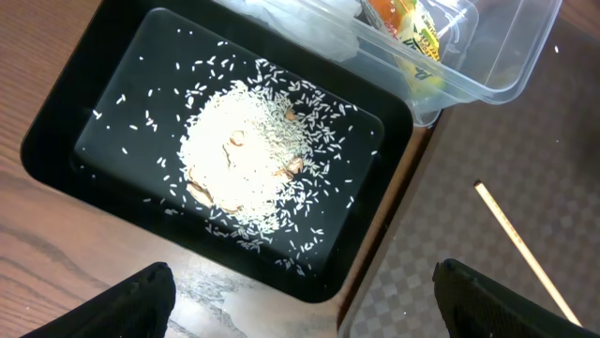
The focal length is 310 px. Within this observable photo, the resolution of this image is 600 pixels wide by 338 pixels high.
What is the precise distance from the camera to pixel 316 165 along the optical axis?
0.945ft

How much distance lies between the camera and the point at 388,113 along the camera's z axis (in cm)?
28.2

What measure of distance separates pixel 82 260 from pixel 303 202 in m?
0.202

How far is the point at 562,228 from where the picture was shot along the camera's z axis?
31.3 cm

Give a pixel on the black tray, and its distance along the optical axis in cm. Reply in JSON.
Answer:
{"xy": [84, 122], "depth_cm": 26.6}

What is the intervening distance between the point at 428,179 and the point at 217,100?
216mm

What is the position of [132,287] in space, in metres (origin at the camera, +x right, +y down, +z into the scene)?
(-0.042, 0.029, 0.075)

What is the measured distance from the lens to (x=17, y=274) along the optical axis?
0.858 feet

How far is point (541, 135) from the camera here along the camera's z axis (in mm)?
314

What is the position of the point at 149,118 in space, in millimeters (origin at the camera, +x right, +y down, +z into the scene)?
(-138, -46, 273)

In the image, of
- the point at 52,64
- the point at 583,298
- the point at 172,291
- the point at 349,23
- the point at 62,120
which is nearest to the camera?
the point at 172,291

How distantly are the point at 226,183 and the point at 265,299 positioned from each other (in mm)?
114

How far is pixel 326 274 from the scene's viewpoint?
0.918 ft

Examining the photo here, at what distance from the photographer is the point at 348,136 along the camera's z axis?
29.3 cm

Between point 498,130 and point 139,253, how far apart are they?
1.208 ft

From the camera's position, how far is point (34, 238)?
10.37 inches

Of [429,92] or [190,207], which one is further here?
[190,207]

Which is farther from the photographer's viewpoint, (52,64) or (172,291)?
(52,64)
